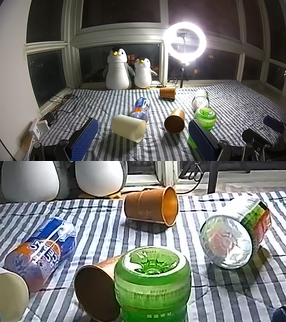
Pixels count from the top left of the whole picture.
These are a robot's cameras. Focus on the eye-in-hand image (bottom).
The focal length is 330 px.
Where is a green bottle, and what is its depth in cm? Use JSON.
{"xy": [153, 311], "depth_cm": 25.4}
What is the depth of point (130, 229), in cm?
60.4
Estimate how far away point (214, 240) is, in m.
0.458
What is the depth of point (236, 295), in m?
0.398
